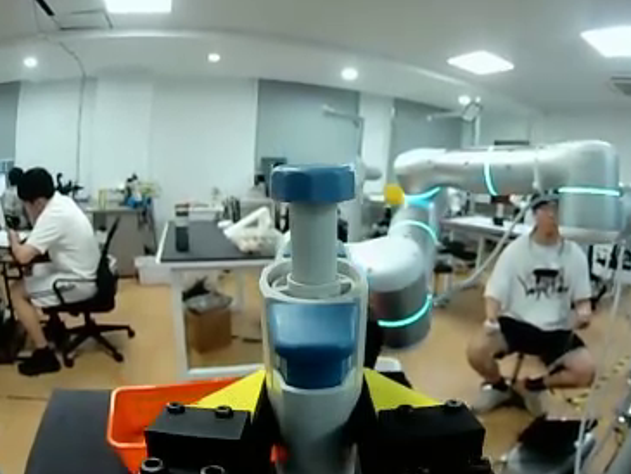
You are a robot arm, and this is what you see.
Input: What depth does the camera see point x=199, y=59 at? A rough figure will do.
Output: roughly 4.0 m
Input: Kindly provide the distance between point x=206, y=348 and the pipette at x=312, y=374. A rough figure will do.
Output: roughly 2.5 m
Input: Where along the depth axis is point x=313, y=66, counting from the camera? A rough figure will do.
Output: roughly 4.4 m
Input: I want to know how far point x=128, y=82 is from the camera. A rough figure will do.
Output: roughly 4.1 m
